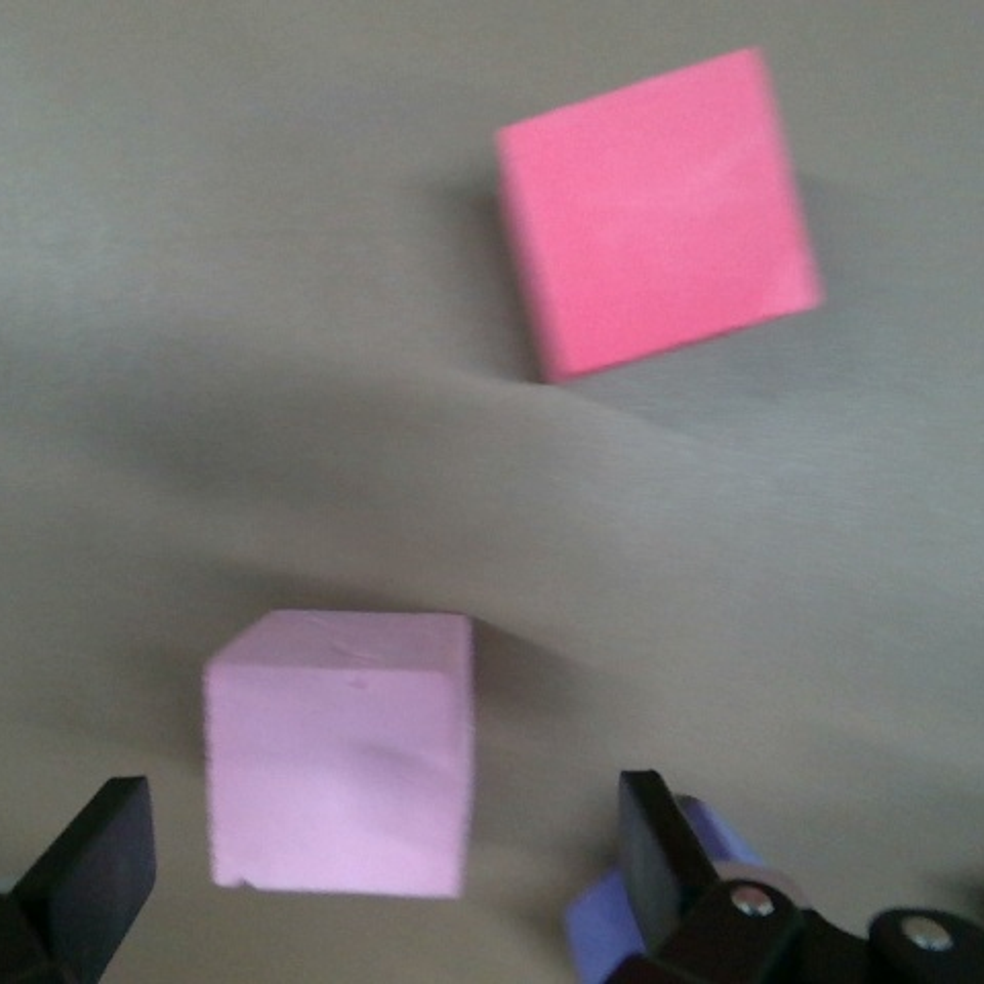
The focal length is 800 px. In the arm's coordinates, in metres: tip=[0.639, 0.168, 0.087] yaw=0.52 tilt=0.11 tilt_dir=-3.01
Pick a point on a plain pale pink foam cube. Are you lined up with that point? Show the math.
Plain pale pink foam cube: at (341, 722)
Where the gripper would land: (406, 729)
Error right in the image ≈ -0.016 m
Error up in the image ≈ 0.001 m
Image right, in the arm's axes = (cos(yaw), sin(yaw)) = (cos(0.52), sin(0.52)) = (0.868, 0.497)
Image up, in the arm's axes = (-sin(yaw), cos(yaw)) = (-0.497, 0.868)
Move = error right * image right + error up * image up = -0.016 * (0.868, 0.497) + 0.001 * (-0.497, 0.868) = (-0.014, -0.007) m
New position = tip + move = (0.639, 0.168) + (-0.014, -0.007) = (0.625, 0.161) m
Length of the move = sqrt((-0.014)^2 + (-0.007)^2) = 0.016 m
Lined up (within 0.02 m)? 0.016 < 0.02, so yes
